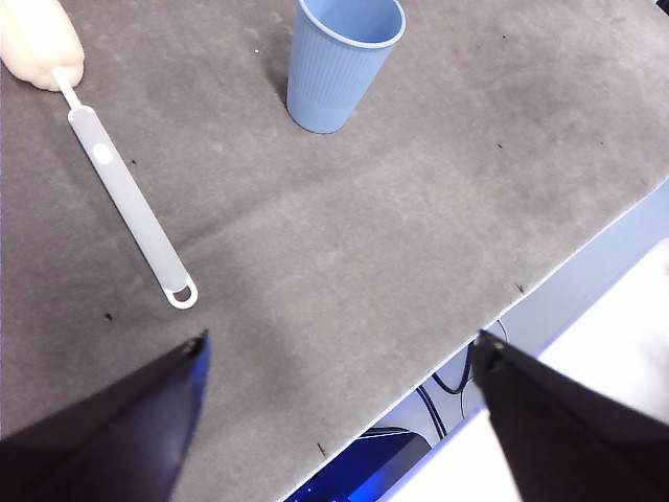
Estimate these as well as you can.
The side-to-side move that centers the gripper on the blue cup at (321, 86) is 1.6cm left.
Ignoring sideways offset, the blue cup at (321, 86) is ahead of the fingertips along the tool axis by 26.5cm.
According to the wrist camera, the blue cup at (321, 86) sits relative to the claw's center line at 6.3cm up.
